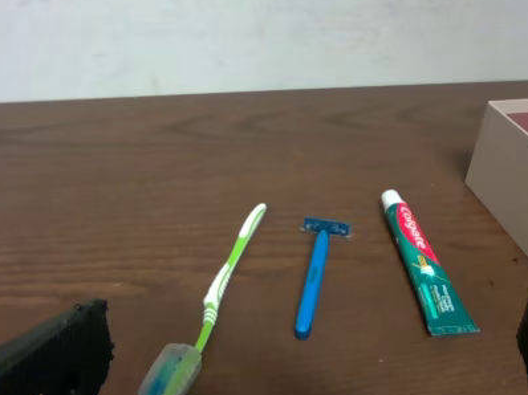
Query: What would it take, sideways and vertically, for the arm to point at the green toothbrush?
(1) 7.8 cm left, 14.2 cm down
(2) 7.8 cm right, 14.2 cm down
(3) 7.8 cm left, 14.2 cm up
(4) 7.8 cm right, 14.2 cm up
Result: (1)
Query: Find the left/right offset of the blue razor relative to the tips of the gripper.
Result: 1.5 cm right
Query: Moving forward 5 cm along where it's aimed, does the hand stay short of the green toothbrush?
(1) Yes
(2) No
Result: (1)
Query: The blue razor: still ahead of the fingertips after they advance 40 cm in the direction they face?
(1) No
(2) Yes
Result: (1)
